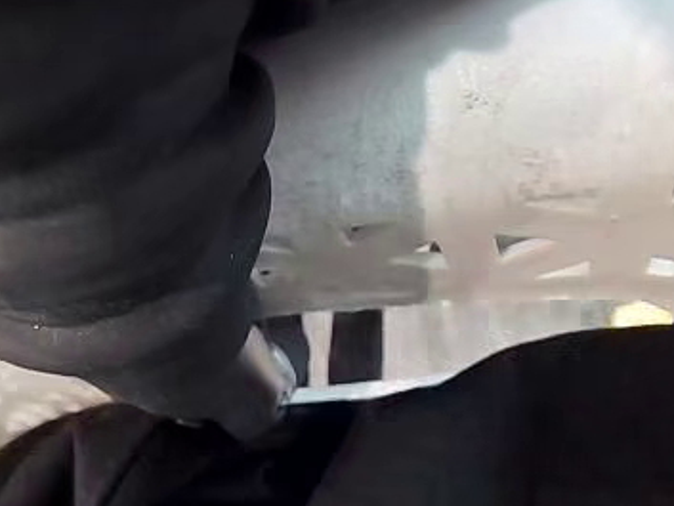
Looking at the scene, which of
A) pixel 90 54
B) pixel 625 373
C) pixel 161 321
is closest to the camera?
pixel 90 54

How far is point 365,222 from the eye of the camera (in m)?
0.083

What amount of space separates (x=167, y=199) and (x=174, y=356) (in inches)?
0.96

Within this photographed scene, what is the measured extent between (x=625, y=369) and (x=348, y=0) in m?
0.080

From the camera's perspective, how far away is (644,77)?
72 millimetres

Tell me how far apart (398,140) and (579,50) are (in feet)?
0.078

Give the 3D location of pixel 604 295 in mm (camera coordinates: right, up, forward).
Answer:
(44, -7, 95)

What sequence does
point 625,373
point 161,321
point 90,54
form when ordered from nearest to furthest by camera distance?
point 90,54 < point 161,321 < point 625,373

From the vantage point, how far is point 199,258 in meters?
0.068

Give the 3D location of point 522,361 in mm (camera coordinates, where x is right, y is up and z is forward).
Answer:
(37, -22, 113)

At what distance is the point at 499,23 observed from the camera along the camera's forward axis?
0.072m

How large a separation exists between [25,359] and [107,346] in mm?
12

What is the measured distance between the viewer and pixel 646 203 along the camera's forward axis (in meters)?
0.079

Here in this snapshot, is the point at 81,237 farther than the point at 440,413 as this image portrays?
No

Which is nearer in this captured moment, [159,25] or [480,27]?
[159,25]

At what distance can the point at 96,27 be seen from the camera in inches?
1.89

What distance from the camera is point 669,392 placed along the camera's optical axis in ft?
0.332

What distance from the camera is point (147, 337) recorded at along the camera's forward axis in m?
0.072

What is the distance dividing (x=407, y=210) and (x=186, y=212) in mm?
32

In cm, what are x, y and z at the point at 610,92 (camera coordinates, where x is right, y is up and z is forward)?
(3.3, 1.9, 7.3)

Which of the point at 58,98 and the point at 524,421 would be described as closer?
the point at 58,98

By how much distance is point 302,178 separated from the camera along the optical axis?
0.080 m
